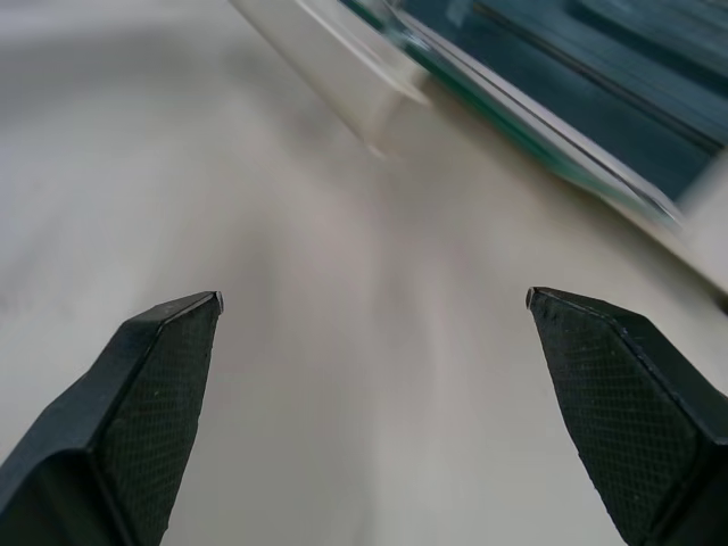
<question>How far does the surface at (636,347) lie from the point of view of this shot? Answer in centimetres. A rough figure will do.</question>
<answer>The distance between the lens and the surface at (636,347) is 7 centimetres.</answer>
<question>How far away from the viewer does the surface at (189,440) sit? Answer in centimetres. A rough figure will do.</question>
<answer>The surface at (189,440) is at a depth of 8 centimetres.</answer>
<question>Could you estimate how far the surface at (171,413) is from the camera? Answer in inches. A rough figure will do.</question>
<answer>In camera coordinates, the surface at (171,413) has a depth of 3 inches.</answer>
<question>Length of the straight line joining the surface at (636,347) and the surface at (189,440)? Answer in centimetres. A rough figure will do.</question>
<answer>Going straight from the surface at (636,347) to the surface at (189,440) covers 8 centimetres.</answer>
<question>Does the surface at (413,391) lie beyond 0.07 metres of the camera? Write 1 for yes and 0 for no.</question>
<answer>1</answer>
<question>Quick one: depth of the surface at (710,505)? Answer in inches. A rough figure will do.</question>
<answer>The surface at (710,505) lies at roughly 2 inches from the camera.</answer>
